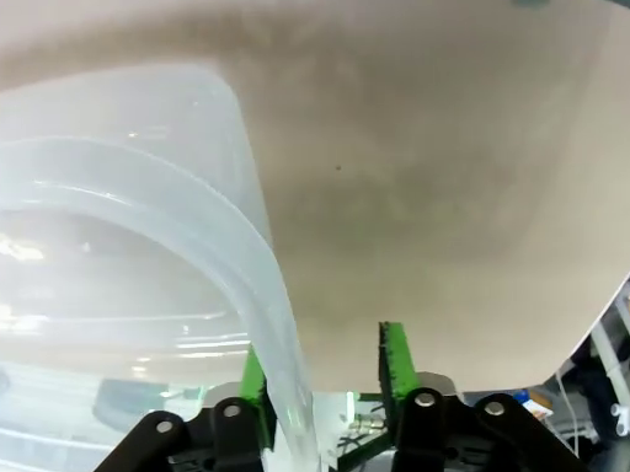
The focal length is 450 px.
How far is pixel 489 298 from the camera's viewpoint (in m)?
0.227

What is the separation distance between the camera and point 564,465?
0.256 feet

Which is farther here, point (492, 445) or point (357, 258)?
point (357, 258)

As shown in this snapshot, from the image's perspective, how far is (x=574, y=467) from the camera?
7.7 cm

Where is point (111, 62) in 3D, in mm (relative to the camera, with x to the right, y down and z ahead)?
(-73, -63, 141)

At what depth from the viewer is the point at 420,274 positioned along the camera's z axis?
214mm

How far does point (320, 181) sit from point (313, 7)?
0.227ft

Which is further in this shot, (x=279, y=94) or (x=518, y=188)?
(x=518, y=188)

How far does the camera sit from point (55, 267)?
0.197 meters

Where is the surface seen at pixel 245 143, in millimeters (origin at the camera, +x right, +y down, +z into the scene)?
(-26, -35, 166)

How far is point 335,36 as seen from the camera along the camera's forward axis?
5.50 inches

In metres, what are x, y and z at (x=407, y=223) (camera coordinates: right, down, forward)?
(0.041, -0.006, 0.193)

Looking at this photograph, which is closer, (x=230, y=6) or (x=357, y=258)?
(x=230, y=6)

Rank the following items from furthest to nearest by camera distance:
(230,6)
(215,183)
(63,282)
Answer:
(63,282) → (215,183) → (230,6)

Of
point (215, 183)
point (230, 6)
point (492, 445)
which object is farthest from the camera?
point (215, 183)

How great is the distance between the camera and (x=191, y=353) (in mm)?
238

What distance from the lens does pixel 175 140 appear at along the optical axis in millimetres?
164

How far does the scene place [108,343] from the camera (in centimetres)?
23.5

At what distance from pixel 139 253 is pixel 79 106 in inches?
2.82

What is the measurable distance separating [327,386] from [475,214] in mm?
158

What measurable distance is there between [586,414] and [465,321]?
84.23 inches

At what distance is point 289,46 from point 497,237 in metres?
0.128

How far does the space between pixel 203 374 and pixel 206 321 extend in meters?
0.049
